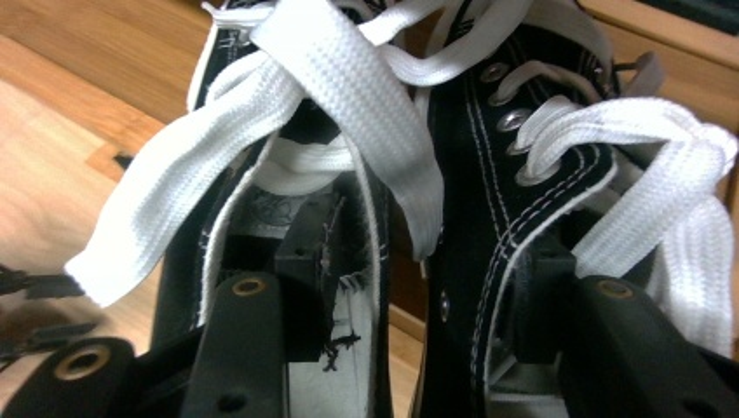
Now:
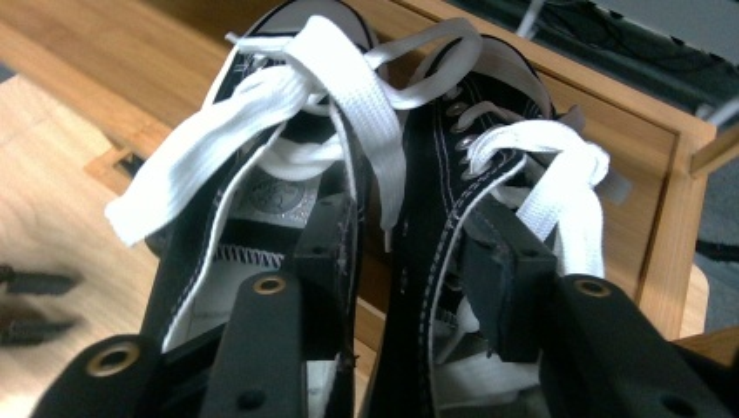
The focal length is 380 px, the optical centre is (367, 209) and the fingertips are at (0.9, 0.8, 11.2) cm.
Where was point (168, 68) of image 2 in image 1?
[150, 49]
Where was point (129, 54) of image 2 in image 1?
[105, 36]
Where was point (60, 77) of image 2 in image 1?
[29, 71]
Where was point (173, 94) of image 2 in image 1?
[159, 80]
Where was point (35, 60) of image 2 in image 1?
[2, 53]
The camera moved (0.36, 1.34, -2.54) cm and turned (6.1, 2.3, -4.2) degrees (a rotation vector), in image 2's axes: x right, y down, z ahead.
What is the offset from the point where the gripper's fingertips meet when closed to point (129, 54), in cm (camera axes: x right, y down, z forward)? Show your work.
Match in image 1: (105, 36)
Lens distortion: small
Without the rotation = (105, 36) rotated by (-6.1, -2.3, 4.2) degrees = (106, 60)
Shift in x = 106 - 129 = -23 px
Pixels from centre = 106 - 367 = -261 px
Depth = (focal length × move right - pixels from centre × move ahead) / shift = (380 × 0.36 - (-261) × (-2.54)) / (-23) = (136.8 - 662.94) / (-23) = -526.14 / (-23) = 22.9 cm
Right of the camera ≈ -14.5 cm
Down from the camera ≈ -9.5 cm
Offset = (right, down, depth) - fingertips = (-14.5, -9.5, 22.9) - (0.9, 0.8, 11.2) = (-15.4, -10.3, 11.7) cm
If I closed now, would that point be between the fingertips? no
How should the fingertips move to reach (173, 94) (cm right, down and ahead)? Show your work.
Match in image 1: (159, 80)
Lens distortion: small
Without the rotation = (159, 80) rotated by (-6.1, -2.3, 4.2) degrees = (154, 106)
Shift in x = 154 - 173 = -19 px
Pixels from centre = 154 - 367 = -213 px
Depth = (focal length × move right - pixels from centre × move ahead) / shift = (380 × 0.36 - (-213) × (-2.54)) / (-19) = (136.8 - 541.02) / (-19) = -404.22 / (-19) = 21.3 cm
Right of the camera = (x - centre x) × depth / focal length = (173 - 367) × 21.3 / 380 = -10.9 cm
Down from the camera = (y - centre y) × depth / focal length = (94 - 209) × 21.3 / 380 = -6.4 cm
Offset = (right, down, depth) - fingertips = (-10.9, -6.4, 21.3) - (0.9, 0.8, 11.2) = (-11.8, -7.2, 10.1) cm
If I closed now, would that point be between the fingertips? no
